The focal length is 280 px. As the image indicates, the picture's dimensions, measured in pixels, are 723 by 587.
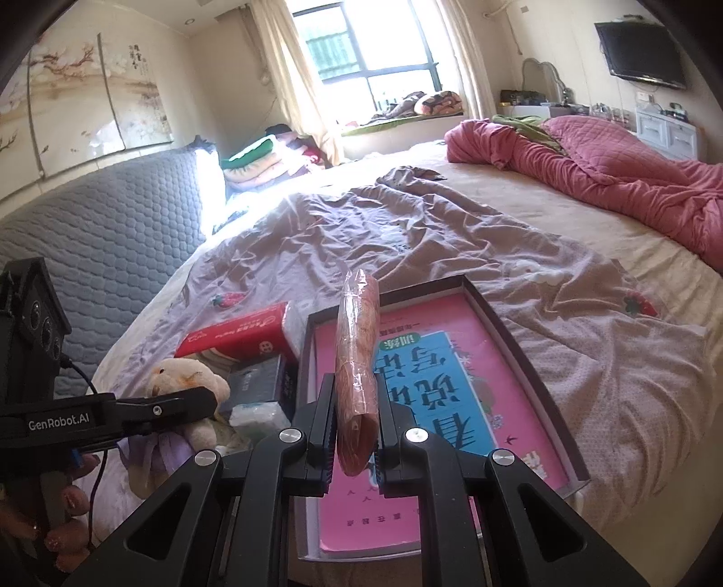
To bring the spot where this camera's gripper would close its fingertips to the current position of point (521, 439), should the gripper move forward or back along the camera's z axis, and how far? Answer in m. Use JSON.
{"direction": "forward", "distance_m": 0.067}

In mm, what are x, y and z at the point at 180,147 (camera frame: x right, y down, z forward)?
(-1183, -1088, 1372)

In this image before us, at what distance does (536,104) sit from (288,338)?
3.36 meters

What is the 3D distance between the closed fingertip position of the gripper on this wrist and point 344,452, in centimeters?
4.7

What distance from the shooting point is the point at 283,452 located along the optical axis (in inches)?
2.81

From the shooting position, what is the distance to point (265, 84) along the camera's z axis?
1.97m

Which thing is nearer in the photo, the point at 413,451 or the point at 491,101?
the point at 413,451

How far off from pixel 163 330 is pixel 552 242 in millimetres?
812

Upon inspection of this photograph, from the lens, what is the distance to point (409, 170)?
0.79 meters

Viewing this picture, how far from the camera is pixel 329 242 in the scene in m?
0.63

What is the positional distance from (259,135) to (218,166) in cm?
103.7

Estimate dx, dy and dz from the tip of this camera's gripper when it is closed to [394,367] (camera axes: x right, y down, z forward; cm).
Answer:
(4.2, 2.9, 17.8)

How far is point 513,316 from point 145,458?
0.38 m

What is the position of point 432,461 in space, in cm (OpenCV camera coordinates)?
(2.1, 4.1, 6.6)

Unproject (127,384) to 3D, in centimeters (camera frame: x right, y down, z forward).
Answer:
(-45.1, 14.9, 39.7)

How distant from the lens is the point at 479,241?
18.43 inches

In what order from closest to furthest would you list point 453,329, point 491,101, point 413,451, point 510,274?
1. point 413,451
2. point 453,329
3. point 510,274
4. point 491,101

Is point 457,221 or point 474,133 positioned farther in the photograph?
point 474,133

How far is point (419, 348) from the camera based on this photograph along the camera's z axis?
318 mm

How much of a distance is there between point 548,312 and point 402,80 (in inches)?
147.83

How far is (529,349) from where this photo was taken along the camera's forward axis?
0.871 ft

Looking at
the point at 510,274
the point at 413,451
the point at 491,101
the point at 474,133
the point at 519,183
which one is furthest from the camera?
the point at 491,101

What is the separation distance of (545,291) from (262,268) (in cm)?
58.9

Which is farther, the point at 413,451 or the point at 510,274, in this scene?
the point at 510,274

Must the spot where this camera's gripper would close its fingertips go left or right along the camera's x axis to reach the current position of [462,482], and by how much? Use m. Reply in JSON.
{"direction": "right", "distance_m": 0.026}

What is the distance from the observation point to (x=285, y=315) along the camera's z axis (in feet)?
1.05

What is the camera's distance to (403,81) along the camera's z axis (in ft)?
8.68
